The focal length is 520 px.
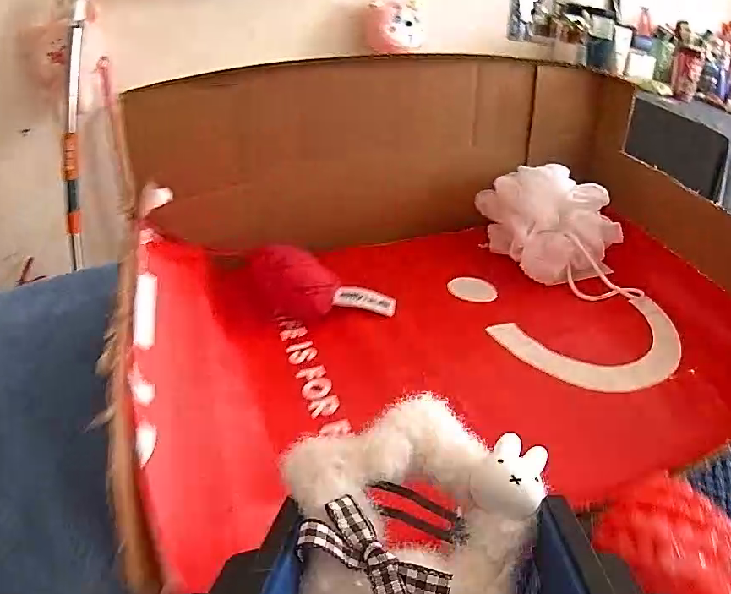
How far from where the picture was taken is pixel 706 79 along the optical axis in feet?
3.94

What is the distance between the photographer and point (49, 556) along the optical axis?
0.17m

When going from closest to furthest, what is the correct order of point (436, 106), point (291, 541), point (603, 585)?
1. point (603, 585)
2. point (291, 541)
3. point (436, 106)

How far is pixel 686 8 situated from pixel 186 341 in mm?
1852

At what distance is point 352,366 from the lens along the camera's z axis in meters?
0.27

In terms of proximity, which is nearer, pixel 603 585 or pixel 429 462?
pixel 603 585

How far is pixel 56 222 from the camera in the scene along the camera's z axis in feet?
3.63

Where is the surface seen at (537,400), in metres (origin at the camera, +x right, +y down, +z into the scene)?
(0.084, 0.050, 0.243)

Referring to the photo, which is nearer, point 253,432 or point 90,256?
point 253,432

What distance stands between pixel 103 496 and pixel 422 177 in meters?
0.28

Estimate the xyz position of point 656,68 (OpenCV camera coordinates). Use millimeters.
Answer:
(799, -693, 1233)

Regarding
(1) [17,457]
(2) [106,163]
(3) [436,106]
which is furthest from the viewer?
(2) [106,163]

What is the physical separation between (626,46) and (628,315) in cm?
126.1

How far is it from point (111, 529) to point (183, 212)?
7.79 inches

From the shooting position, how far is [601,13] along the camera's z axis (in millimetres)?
1164

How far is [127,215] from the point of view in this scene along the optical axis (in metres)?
0.27

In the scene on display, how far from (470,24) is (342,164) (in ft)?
3.58

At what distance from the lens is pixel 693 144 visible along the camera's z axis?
0.85 metres

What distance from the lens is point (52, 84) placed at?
0.88 metres

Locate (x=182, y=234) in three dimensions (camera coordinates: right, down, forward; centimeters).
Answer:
(-11.8, -4.3, 32.3)

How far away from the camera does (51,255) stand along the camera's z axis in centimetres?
114.2

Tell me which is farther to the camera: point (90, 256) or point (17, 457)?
point (90, 256)

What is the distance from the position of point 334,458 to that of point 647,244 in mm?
334
